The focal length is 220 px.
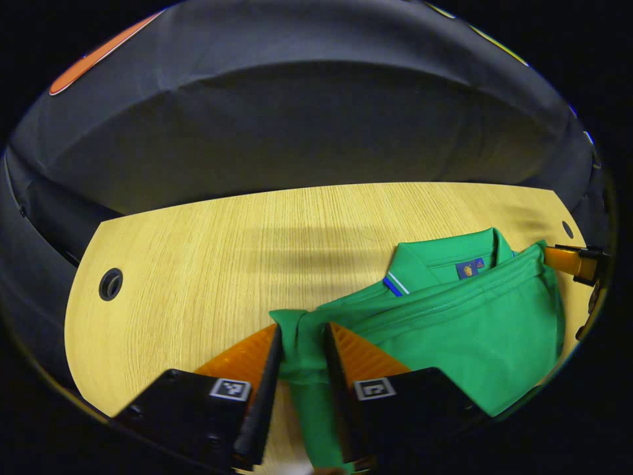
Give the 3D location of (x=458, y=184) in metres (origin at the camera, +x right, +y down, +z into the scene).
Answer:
(0.224, -0.096, 0.268)

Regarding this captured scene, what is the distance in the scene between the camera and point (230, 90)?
0.427 ft

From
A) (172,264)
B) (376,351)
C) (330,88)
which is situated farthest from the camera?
(172,264)

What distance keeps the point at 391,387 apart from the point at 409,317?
10.2 centimetres

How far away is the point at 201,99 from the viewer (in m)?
0.131

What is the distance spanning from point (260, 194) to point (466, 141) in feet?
0.929

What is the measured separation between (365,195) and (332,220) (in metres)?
0.062

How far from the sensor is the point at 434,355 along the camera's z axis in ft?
0.420

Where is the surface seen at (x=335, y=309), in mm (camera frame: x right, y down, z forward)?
(16, 66, 161)

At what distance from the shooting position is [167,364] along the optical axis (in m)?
0.128

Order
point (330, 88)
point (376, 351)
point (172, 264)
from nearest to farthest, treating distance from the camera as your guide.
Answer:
point (376, 351) → point (330, 88) → point (172, 264)

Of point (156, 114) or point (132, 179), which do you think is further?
point (132, 179)

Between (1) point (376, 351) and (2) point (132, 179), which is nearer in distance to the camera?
(1) point (376, 351)

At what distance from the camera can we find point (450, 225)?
0.727 ft

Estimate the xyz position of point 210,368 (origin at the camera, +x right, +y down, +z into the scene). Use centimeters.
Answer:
(-5.0, 7.1, 7.3)

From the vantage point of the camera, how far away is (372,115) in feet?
0.560

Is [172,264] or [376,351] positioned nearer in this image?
[376,351]

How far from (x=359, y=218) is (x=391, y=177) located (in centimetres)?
8.5

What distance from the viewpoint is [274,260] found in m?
0.202

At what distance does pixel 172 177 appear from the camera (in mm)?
210

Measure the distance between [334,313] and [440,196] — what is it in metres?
0.224

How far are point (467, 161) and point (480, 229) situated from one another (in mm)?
108

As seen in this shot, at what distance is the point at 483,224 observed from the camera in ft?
0.725
